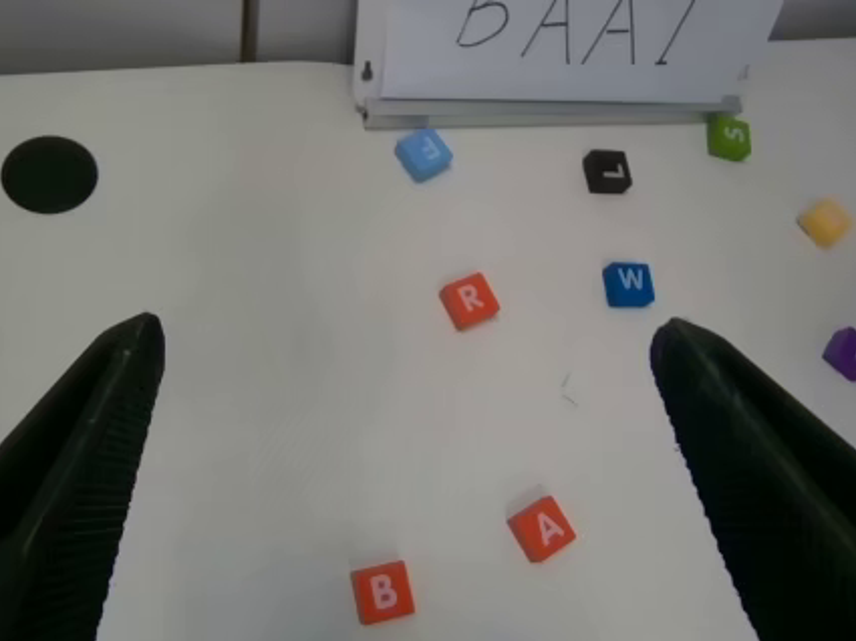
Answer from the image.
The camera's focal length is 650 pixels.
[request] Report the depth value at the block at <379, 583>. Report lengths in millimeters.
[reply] Roughly 365mm from the viewpoint.
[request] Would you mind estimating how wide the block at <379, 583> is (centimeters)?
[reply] Around 3.2cm, I'd say.
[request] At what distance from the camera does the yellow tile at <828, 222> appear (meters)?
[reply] That's 0.525m.
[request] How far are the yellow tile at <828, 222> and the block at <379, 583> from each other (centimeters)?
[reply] That's roughly 47.1cm.
